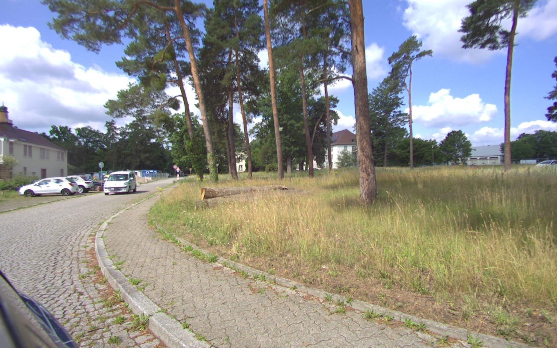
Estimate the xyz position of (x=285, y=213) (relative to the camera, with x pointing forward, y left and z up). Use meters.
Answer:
(6.56, -0.25, -0.90)

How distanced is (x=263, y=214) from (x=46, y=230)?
6.86 meters

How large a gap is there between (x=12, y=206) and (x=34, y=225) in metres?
10.8

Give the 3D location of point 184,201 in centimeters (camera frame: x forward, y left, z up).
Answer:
(1083, 334, -105)

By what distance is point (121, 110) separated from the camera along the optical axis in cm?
2593

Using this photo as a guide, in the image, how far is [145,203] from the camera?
15578 millimetres

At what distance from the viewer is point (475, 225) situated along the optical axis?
4796mm

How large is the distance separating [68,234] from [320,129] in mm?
67108

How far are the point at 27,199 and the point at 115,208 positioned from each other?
14.9 m

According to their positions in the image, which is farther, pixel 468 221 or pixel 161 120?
pixel 161 120

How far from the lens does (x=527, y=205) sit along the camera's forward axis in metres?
5.95

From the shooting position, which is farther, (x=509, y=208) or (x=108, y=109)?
(x=108, y=109)

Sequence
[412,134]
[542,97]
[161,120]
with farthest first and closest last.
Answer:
[412,134] > [542,97] > [161,120]

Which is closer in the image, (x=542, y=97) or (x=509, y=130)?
(x=509, y=130)

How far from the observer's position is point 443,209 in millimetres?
6091

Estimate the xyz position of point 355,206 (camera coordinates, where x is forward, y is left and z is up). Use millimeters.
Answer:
(6919, -1940, -782)

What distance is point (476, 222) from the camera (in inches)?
193

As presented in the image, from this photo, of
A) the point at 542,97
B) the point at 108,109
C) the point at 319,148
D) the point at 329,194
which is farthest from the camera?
the point at 319,148

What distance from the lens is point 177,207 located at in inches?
398

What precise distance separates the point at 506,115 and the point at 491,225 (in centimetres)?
2791

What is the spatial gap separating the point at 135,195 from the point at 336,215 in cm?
2178

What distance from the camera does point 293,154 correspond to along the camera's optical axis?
67.4 m

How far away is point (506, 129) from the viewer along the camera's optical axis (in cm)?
2581
